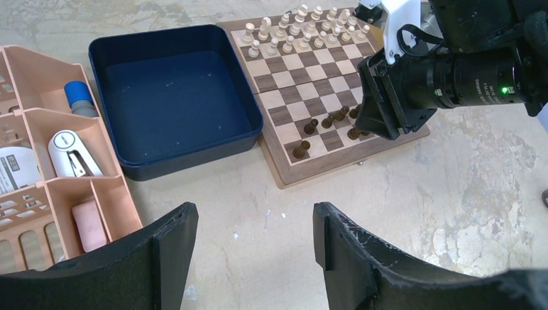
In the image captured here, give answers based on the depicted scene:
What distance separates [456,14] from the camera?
0.732 ft

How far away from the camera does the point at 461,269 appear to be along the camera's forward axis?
1.509 feet

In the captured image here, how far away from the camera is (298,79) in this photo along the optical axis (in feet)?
1.597

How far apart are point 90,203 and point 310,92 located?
0.335m

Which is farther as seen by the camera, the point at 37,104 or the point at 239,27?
the point at 239,27

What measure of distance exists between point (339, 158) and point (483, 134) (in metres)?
0.344

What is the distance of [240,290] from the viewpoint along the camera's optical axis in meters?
0.369

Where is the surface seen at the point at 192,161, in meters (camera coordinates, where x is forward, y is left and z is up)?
(0.392, 0.105, -0.008)

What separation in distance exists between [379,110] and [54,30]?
46.7 centimetres

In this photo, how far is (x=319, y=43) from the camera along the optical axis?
0.523 meters

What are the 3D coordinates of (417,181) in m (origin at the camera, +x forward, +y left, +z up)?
(0.502, -0.238, -0.045)

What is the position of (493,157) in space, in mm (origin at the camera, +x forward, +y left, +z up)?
(570, -416, -5)

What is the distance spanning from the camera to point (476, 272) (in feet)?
1.524

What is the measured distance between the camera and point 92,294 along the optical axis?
6.1 centimetres

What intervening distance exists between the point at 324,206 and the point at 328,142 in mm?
325

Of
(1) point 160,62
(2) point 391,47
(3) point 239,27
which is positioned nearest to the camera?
(2) point 391,47

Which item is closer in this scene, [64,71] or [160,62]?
[64,71]

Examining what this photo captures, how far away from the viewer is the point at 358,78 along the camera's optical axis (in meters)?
0.522

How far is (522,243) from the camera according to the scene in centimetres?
50.8

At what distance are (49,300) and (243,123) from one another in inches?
16.28

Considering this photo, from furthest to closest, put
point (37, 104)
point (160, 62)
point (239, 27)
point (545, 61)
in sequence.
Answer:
point (239, 27) → point (160, 62) → point (37, 104) → point (545, 61)

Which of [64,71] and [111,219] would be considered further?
[64,71]

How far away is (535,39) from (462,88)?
0.065 meters
